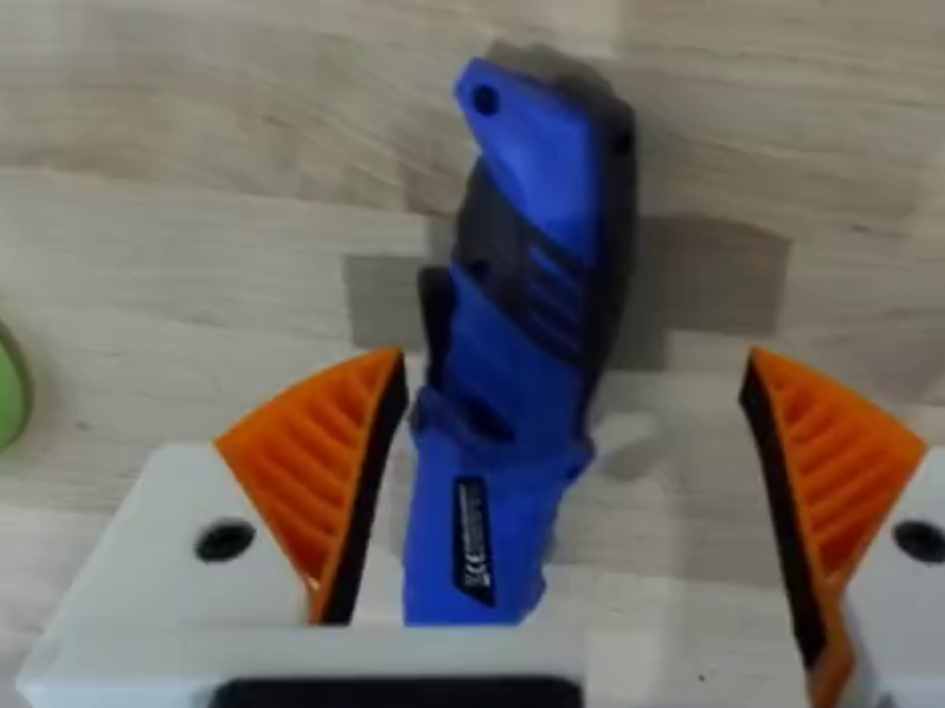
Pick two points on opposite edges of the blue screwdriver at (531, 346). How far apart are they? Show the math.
Actual size ~ 5.6 cm
Edge pixels: (427, 328), (607, 360)
Size in pixels = sqrt((607 - 427)**2 + (360 - 328)**2) = 183 px
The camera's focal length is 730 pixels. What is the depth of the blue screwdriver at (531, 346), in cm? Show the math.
Depth = focal length * actual size / size in pixels = 730 * 5.6 / 183 = 22.3 cm
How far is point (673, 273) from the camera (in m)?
0.230
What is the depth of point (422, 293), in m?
0.226
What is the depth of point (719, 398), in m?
0.249
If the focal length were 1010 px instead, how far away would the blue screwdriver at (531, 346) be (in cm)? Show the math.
Depth = focal length * actual size / size in pixels = 1010 * 5.6 / 183 = 30.9 cm
